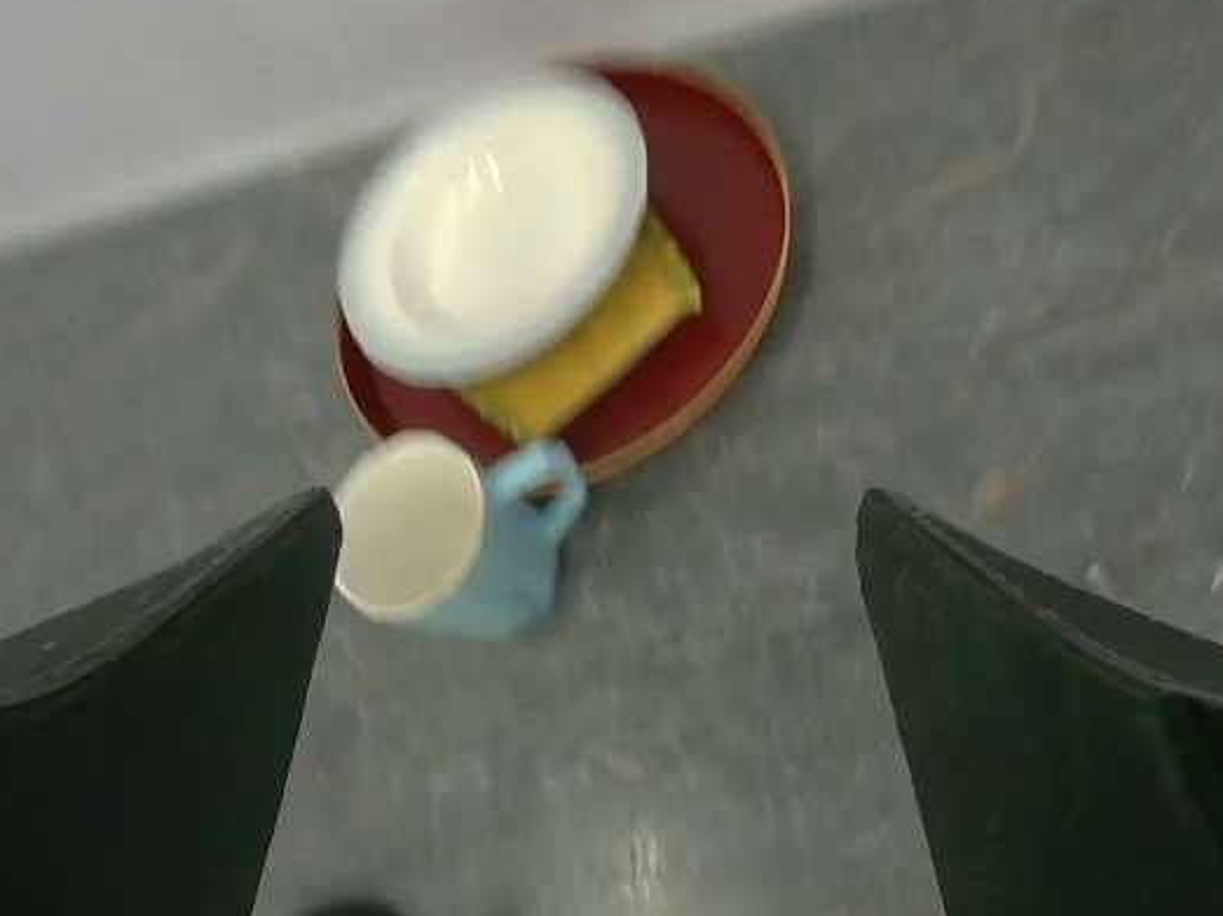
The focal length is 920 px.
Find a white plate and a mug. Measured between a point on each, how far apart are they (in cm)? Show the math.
White plate: pixel (488, 233), depth ~ 57.9 cm
Mug: pixel (448, 549), depth ~ 40.2 cm
Difference in the image plane ~ 16.7 cm
Depth difference = 57.9 - 40.2 = 17.7 cm
Straight-line distance = sqrt(difference in the image plane**2 + depth difference**2) = sqrt(16.7**2 + 17.7**2) = 24.3 cm
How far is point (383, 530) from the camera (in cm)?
41.9
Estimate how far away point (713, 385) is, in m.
0.476
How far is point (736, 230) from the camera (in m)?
0.543
